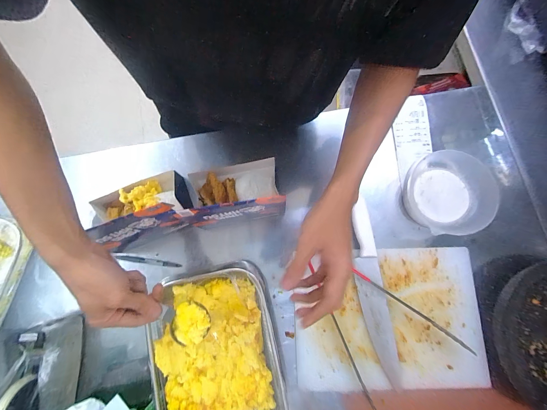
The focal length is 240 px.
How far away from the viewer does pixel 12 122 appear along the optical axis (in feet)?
0.811

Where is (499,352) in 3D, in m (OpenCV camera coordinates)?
(0.433, 0.282, 0.462)

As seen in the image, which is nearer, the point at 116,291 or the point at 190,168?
the point at 116,291

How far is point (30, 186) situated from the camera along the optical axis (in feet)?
0.834

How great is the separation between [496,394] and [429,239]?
1.024 feet

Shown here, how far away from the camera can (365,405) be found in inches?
18.30

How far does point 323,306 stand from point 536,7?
90.4 centimetres

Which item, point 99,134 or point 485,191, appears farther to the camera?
point 99,134

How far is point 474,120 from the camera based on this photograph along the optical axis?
95.5cm

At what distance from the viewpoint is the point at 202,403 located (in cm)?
41.5

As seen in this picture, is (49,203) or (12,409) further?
(12,409)

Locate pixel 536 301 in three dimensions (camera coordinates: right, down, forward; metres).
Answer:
(0.474, 0.174, 0.436)

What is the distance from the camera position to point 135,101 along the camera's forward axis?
0.550 metres

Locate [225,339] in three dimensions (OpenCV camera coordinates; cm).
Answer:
(-8.6, 23.9, 43.0)

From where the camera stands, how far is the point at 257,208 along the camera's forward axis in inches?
15.95

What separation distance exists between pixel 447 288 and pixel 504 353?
5.85 inches

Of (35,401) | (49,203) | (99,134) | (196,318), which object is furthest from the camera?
(99,134)

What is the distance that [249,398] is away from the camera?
1.410 feet

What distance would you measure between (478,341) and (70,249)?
68.6 cm

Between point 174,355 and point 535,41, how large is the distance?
3.392ft

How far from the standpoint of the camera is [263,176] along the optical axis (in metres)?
0.483

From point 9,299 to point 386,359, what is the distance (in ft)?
2.332

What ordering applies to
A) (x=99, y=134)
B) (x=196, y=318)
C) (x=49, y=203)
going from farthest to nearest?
1. (x=99, y=134)
2. (x=196, y=318)
3. (x=49, y=203)
